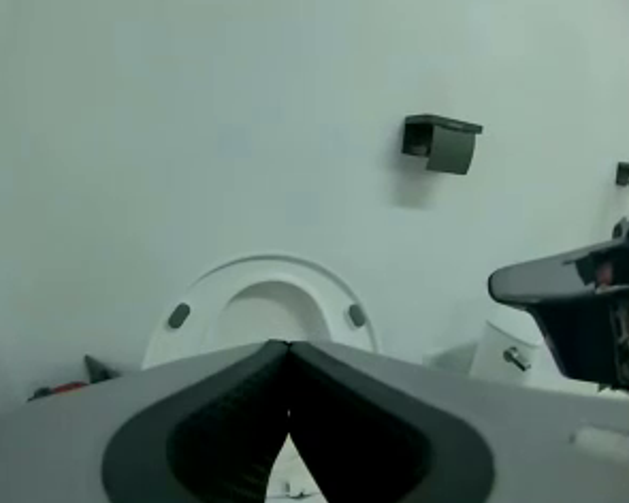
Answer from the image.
60 in: is pixel (x=551, y=369) farther than that from the camera? Reply YES or NO.
NO
How long would a straight line from pixel (x=314, y=273) to the raised seat at (x=269, y=293) be? [inches] Digits only.
2.9
How far from the camera would you say pixel (x=329, y=126) is? [inches] Digits only.
29.1
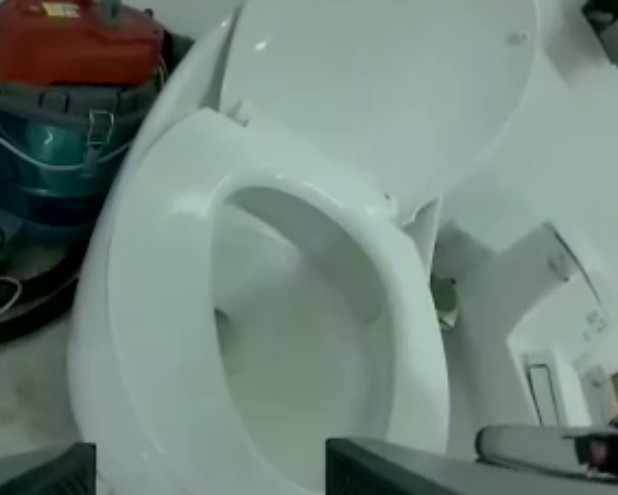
7 in: is pixel (x=309, y=393) farther than that from the camera? Reply YES or NO.
YES
How long would a straight line from the toilet seat at (x=151, y=321) to pixel (x=110, y=81) be? [inches] Digits only.
16.3
How far from the camera would you say pixel (x=306, y=160) is? [inches] Digits only.
16.2
